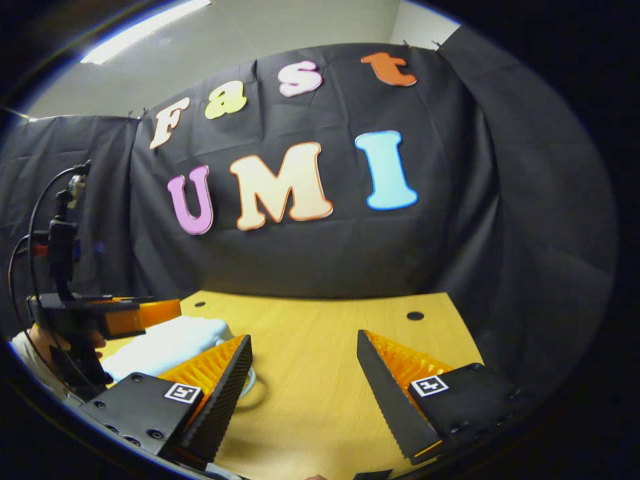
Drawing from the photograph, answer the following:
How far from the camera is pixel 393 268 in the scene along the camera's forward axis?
719mm

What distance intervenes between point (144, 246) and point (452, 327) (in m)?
1.394

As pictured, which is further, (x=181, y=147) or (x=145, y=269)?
(x=145, y=269)

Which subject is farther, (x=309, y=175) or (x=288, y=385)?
(x=309, y=175)

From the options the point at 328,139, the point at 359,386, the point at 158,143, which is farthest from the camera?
the point at 158,143

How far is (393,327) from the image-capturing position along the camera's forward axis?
1.760 feet

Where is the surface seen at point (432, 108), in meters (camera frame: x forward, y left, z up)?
(0.589, -0.450, 0.576)

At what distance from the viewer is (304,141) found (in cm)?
68.8

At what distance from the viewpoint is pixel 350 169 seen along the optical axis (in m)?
0.683

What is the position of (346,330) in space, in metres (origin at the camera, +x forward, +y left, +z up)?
(0.556, -0.080, -0.290)

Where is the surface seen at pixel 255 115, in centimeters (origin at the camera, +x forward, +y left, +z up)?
(69.7, 24.8, 57.9)

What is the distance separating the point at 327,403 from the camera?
302mm

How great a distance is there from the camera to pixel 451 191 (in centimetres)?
63.7

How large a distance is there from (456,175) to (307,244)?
61.9 cm

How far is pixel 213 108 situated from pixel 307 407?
124.3cm

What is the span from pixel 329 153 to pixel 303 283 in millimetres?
542

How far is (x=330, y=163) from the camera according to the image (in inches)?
27.11

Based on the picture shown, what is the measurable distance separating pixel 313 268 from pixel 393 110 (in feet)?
2.437

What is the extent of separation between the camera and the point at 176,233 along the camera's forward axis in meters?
0.815

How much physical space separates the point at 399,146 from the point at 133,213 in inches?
52.93

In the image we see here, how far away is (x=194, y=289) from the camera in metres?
0.871

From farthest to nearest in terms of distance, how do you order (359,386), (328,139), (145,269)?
(145,269)
(328,139)
(359,386)

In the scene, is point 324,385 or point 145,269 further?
point 145,269
